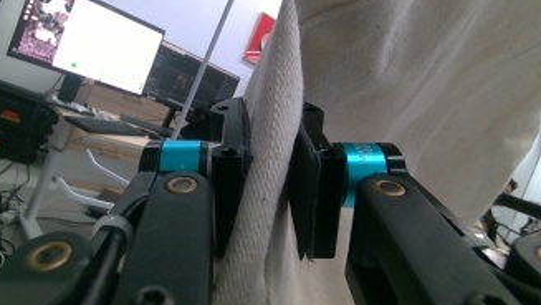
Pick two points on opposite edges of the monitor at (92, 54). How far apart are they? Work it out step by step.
Real span ~ 60.1 cm
Opposite edges: (19, 20), (146, 80)
Span in pixels = sqrt((146 - 19)**2 + (80 - 20)**2) = 140 px
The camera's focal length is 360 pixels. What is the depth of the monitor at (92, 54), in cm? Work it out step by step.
Depth = focal length * real span / span in pixels = 360 * 60.1 / 140 = 154.5 cm
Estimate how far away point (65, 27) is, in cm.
155.5
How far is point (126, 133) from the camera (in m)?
1.57
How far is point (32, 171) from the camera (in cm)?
246.7
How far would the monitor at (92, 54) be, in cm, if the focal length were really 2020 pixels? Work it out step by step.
Depth = focal length * real span / span in pixels = 2020 * 60.1 / 140 = 867.2 cm
